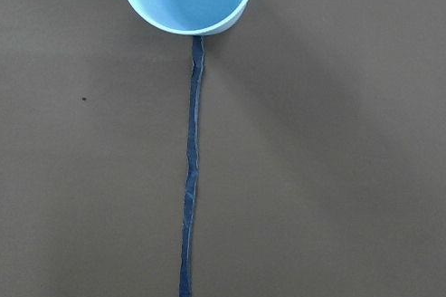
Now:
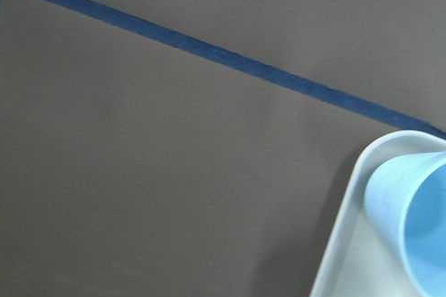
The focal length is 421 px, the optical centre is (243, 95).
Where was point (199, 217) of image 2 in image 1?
[421, 213]
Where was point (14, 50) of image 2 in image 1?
[242, 90]
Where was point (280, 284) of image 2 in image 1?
out of view
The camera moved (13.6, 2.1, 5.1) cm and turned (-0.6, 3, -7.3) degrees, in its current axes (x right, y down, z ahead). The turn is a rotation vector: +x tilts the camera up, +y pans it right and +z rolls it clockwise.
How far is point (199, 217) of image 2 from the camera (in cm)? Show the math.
In image 1: (421, 213)
Lens distortion: small
Corrected for the turn = (421, 213) rotated by (0.6, -3, 7.3) degrees = (379, 226)
Parallax in x = 379 - 199 = 180 px
Pixels from centre = 379 - 243 = 136 px
Depth = (focal length * move right - pixels from centre * move ahead) / parallax = (421 * 13.6 - 136 * 5.1) / 180 = (5725.6 - 693.6) / 180 = 5032 / 180 = 28.0 cm
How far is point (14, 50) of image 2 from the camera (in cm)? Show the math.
In image 1: (242, 90)
Lens distortion: small
Corrected for the turn = (242, 90) rotated by (0.6, -3, 7.3) degrees = (221, 84)
Parallax in x = 221 - 14 = 207 px
Pixels from centre = 221 - 243 = -22 px
Depth = (focal length * move right - pixels from centre * move ahead) / parallax = (421 * 13.6 - (-22) * 5.1) / 207 = (5725.6 - (-112.2)) / 207 = 5837.8 / 207 = 28.2 cm
